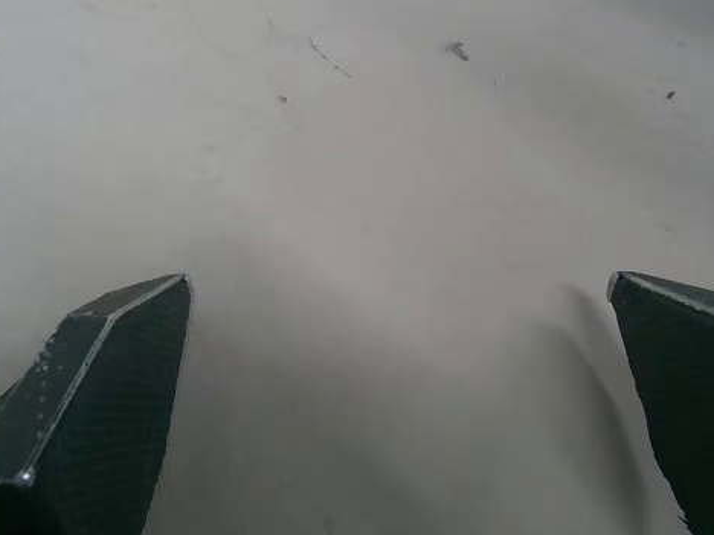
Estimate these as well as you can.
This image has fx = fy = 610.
**Range to the spot at pixel <206, 339>?
A. 5.9 centimetres
B. 10.4 centimetres**
B. 10.4 centimetres

**How far away from the viewer does the spot at pixel <426, 55> sit?
A. 16.5 centimetres
B. 23.9 centimetres
C. 11.4 centimetres**
A. 16.5 centimetres

**What's the range from the camera to the spot at pixel <83, 72>?
A. 27.2 centimetres
B. 14.9 centimetres
C. 8.2 centimetres
D. 4.5 centimetres**
B. 14.9 centimetres

**Could you estimate how far the spot at pixel <330, 349> is from the camera?
A. 5.0 centimetres
B. 10.5 centimetres
C. 22.2 centimetres
D. 2.4 centimetres**
B. 10.5 centimetres

**Can you tell if the spot at pixel <205, 107> is closer to the camera than the spot at pixel <630, 293>?
A. No
B. Yes**
A. No

**Compute the depth of the spot at pixel <365, 269> in camera coordinates.
A. 7.8 centimetres
B. 11.6 centimetres**
B. 11.6 centimetres

